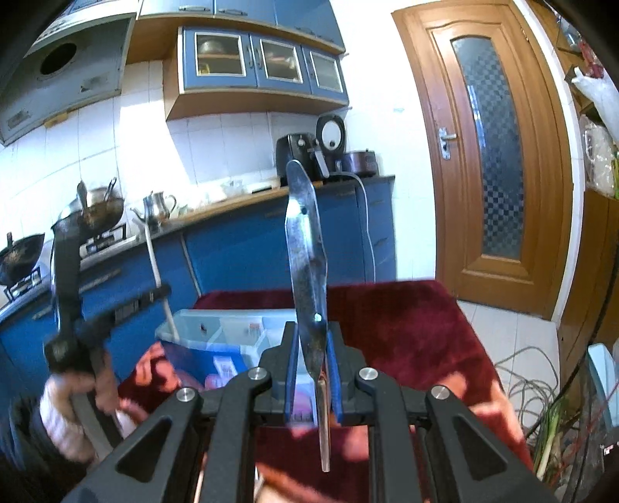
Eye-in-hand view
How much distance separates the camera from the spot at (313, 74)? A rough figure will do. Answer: The spot at (313, 74) sits about 41 in away.
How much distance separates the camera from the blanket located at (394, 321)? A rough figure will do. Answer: The blanket located at (394, 321) sits about 14 in away.
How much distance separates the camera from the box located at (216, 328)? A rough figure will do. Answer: The box located at (216, 328) sits about 11 in away.
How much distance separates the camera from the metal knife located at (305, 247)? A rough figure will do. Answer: The metal knife located at (305, 247) sits about 4 in away.
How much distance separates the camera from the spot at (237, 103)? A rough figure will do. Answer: The spot at (237, 103) sits about 38 in away.
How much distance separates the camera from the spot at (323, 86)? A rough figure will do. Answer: The spot at (323, 86) sits about 44 in away.
